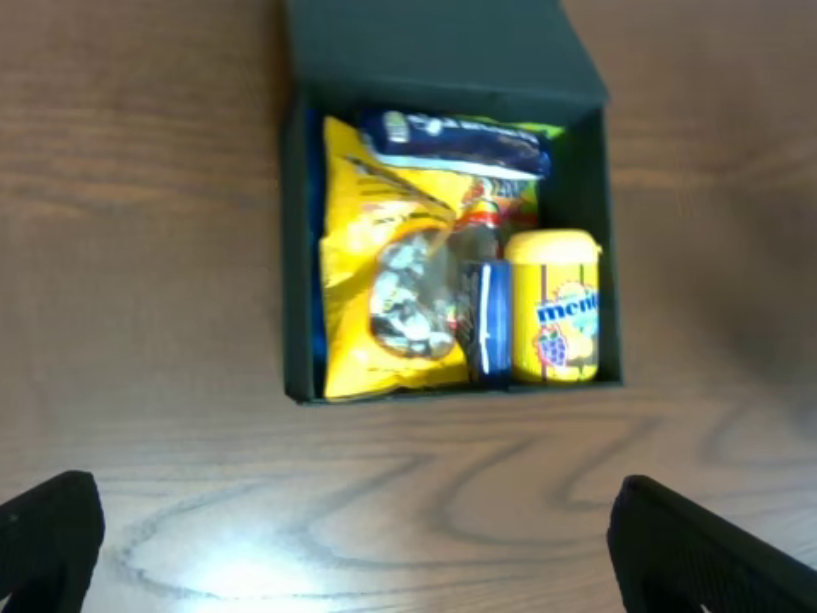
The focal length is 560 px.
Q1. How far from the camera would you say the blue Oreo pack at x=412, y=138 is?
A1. 31.8 centimeters

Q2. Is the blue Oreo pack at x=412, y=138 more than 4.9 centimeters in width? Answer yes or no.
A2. No

